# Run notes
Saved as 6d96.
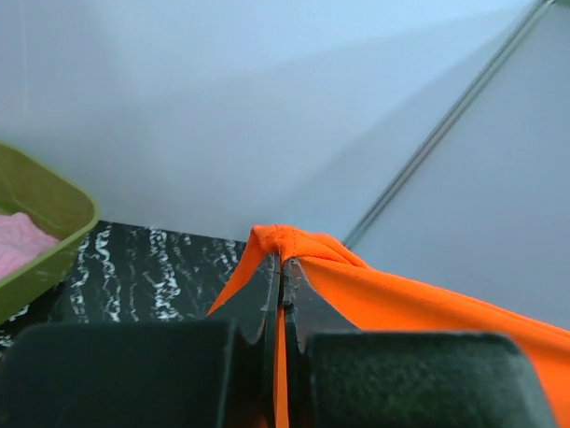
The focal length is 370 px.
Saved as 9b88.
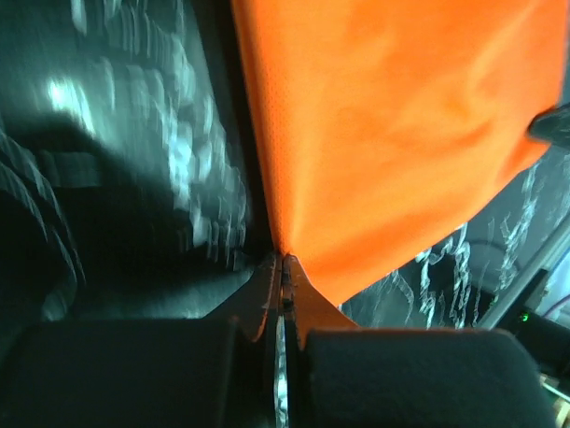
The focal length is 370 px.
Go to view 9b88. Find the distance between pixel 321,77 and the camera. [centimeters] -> That's 12.3 cm.
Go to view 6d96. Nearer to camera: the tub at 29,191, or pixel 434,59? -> I'd say the tub at 29,191.
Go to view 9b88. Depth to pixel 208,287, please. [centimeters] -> 13.6 cm.
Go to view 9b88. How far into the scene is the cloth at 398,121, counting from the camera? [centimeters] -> It's about 15.5 cm away.
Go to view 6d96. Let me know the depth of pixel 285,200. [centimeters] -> Roughly 104.9 cm.
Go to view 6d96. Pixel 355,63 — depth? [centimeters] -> Pixel 355,63 sits about 82.2 cm away.
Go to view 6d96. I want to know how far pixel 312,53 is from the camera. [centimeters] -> Its depth is about 76.8 cm.
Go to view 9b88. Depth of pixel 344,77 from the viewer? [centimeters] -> Depth: 13.0 cm.
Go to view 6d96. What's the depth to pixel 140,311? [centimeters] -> Its depth is about 73.7 cm.
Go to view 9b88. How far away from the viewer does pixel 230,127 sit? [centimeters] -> Looks like 12.1 cm.
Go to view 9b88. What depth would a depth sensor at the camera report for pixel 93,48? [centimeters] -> The camera is 9.0 cm from pixel 93,48.
